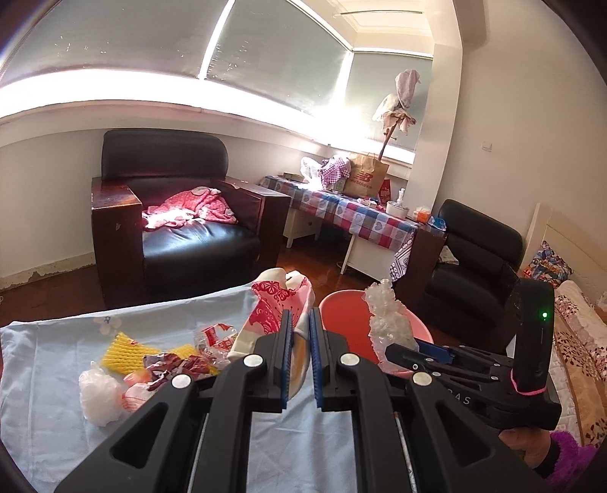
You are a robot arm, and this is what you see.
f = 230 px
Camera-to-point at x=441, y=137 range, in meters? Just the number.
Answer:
1.54
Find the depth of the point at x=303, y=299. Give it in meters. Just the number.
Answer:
0.14
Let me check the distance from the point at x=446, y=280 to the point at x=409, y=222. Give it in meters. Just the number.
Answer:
0.46
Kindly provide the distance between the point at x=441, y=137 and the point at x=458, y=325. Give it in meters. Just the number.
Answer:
1.50
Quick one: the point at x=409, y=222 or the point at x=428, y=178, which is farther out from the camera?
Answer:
point at x=428, y=178
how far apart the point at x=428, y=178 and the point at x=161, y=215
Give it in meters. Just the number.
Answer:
1.94
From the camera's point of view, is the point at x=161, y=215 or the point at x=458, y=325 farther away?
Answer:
point at x=458, y=325
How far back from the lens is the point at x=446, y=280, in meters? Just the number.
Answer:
1.21
